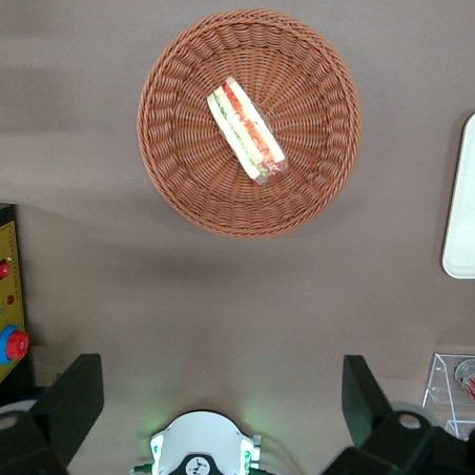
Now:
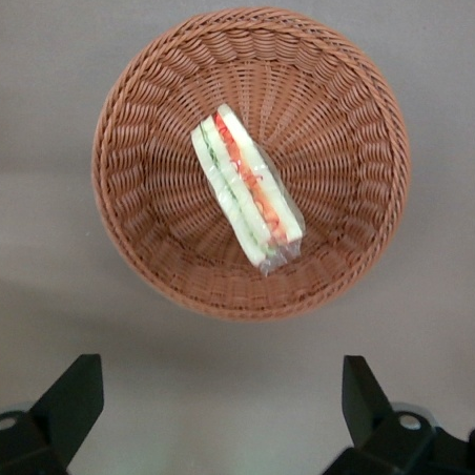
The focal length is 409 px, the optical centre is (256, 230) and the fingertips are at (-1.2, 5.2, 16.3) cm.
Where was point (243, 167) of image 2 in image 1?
[244, 117]
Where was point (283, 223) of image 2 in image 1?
[271, 150]
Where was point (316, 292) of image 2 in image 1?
[298, 215]
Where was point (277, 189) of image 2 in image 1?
[268, 130]
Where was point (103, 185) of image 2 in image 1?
[145, 134]
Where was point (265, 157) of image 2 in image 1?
[259, 111]
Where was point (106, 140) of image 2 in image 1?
[148, 101]
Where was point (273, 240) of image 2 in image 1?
[265, 162]
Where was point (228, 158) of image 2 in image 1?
[233, 111]
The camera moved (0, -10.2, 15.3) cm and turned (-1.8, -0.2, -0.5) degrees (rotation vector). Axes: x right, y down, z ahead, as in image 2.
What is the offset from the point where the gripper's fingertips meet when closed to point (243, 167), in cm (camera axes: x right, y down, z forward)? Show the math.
In image 1: (244, 117)
Lens distortion: small
Without the rotation = (244, 117) rotated by (1.8, 0.2, 0.5) degrees = (246, 103)
Shift in y = 103 − 167 = -64 px
Pixels from centre = 103 − 230 = -127 px
Depth = (focal length × move down − pixels from centre × move ahead) / shift = (409 × (-10.2) − (-127) × 15.3) / (-64) = (-4171.8 − (-1943.1)) / (-64) = -2228.7 / (-64) = 34.8 cm
Right of the camera = (x − centre x) × depth / focal length = (243 − 256) × 34.8 / 409 = -1.1 cm
Down from the camera = (y − centre y) × depth / focal length = (167 − 230) × 34.8 / 409 = -5.4 cm
From the fingertips = (right, down, depth) − fingertips = (-1.1, -5.4, 34.8) − (-1.2, 5.2, 16.3) = (0.1, -10.6, 18.5) cm
Is that point where the fingertips would close? no
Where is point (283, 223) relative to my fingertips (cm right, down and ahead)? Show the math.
In image 1: (271, 150)
Lens distortion: small
Without the rotation = (271, 150) rotated by (1.8, 0.2, 0.5) degrees = (273, 137)
Shift in y = 137 − 223 = -86 px
Pixels from centre = 137 − 230 = -93 px
Depth = (focal length × move down − pixels from centre × move ahead) / shift = (409 × (-10.2) − (-93) × 15.3) / (-86) = (-4171.8 − (-1422.9)) / (-86) = -2748.9 / (-86) = 32.0 cm
Right of the camera = (x − centre x) × depth / focal length = (283 − 256) × 32.0 / 409 = 2.1 cm
Down from the camera = (y − centre y) × depth / focal length = (223 − 230) × 32.0 / 409 = -0.5 cm
From the fingertips = (right, down, depth) − fingertips = (2.1, -0.5, 32.0) − (-1.2, 5.2, 16.3) = (3.3, -5.7, 15.7) cm
Is that point where the fingertips would close? no
